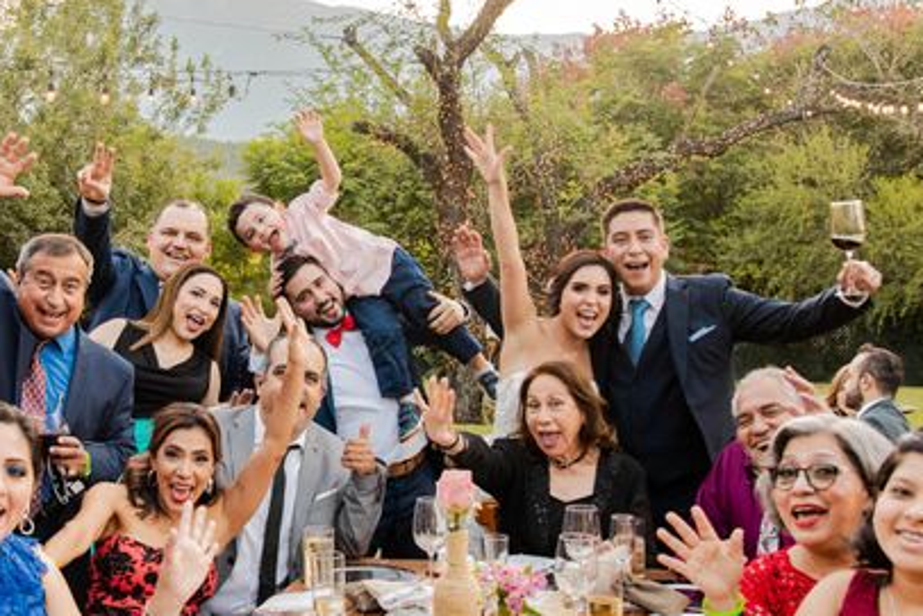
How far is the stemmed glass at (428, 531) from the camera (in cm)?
312.5
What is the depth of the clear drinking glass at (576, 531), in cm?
294.5
